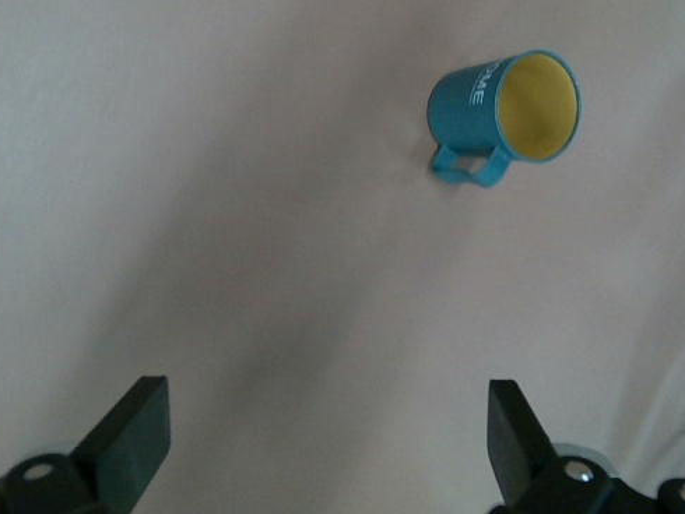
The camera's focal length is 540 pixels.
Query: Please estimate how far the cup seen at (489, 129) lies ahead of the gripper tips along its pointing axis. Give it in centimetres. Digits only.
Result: 22.2
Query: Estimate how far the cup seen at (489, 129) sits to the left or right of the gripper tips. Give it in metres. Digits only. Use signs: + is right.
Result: 0.097
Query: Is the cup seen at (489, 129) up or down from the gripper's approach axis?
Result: up
